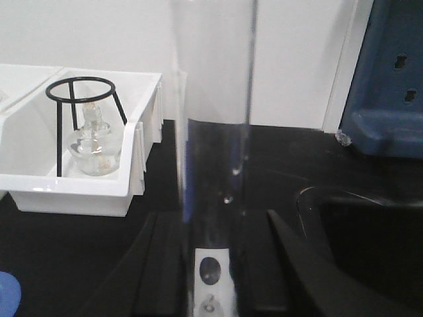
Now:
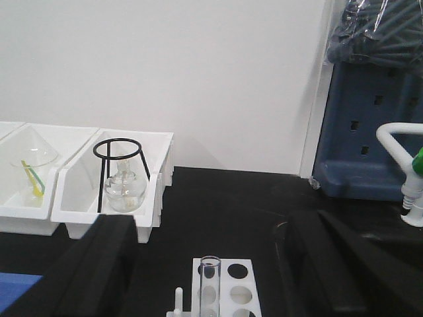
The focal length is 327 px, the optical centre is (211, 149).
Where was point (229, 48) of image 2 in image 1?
out of view
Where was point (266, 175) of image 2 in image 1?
[281, 129]
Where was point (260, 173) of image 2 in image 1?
[273, 127]
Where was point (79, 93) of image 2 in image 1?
[38, 22]
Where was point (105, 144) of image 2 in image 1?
[65, 85]
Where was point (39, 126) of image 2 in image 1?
out of view
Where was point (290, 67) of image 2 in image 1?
out of view
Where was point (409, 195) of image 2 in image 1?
out of view
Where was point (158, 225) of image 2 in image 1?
[141, 193]
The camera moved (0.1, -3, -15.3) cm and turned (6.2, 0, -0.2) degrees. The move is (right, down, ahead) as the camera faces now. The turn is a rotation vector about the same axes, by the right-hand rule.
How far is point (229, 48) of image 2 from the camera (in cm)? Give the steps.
In image 1: out of view, so can't triangulate
Depth: about 66.1 cm
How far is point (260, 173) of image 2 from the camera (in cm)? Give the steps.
In image 1: (273, 127)
Lens distortion: small
With the camera's turn undone = (273, 127) rotated by (-6.2, 0, 0.2) degrees = (273, 163)
Shift in x = 273 - 260 = 13 px
Pixels from centre = 273 - 211 = 62 px
Depth = (focal length * move right - pixels from centre * move ahead) / shift = (327 * 0.1 - 62 * (-15.3)) / 13 = (32.7 - (-948.6)) / 13 = 981.3 / 13 = 75.5 cm
